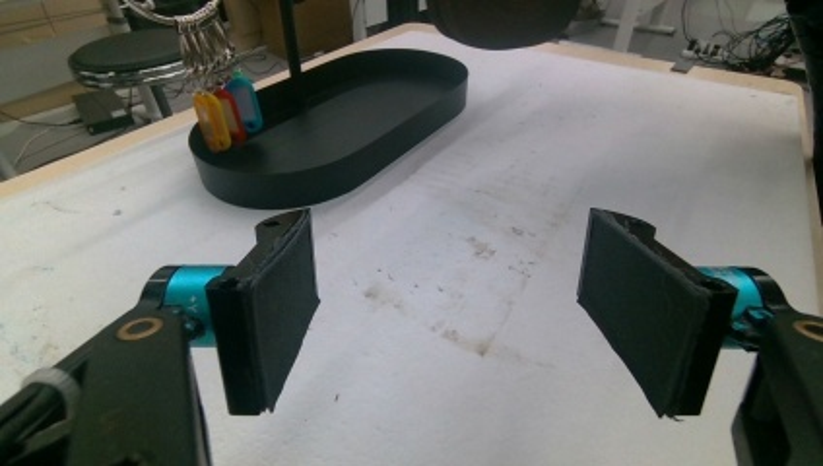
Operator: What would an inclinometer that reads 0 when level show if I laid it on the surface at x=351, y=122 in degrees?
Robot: around 0°
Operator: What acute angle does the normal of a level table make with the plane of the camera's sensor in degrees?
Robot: around 40°
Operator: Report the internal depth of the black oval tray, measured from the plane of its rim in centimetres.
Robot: around 3 centimeters
